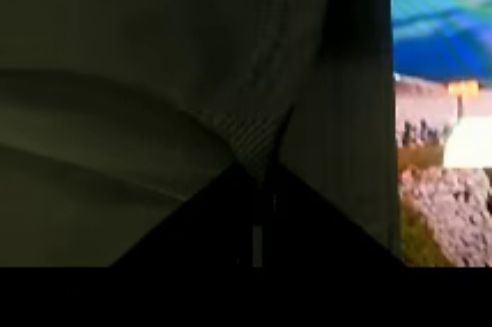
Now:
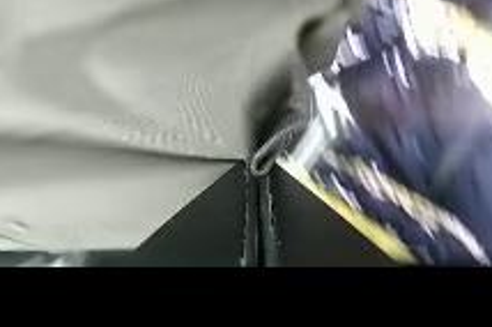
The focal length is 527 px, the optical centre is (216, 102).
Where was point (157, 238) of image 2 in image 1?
on the gripper
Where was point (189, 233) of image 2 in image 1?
on the gripper
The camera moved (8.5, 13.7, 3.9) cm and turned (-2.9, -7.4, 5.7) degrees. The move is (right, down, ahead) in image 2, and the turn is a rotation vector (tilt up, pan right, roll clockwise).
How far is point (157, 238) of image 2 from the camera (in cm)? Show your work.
Same point in image 1: it moves with the camera, so can't triangulate
Depth by eye ≈ 11.4 cm
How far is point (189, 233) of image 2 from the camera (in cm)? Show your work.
Same point in image 1: it moves with the camera, so can't triangulate
Depth by eye ≈ 11.5 cm
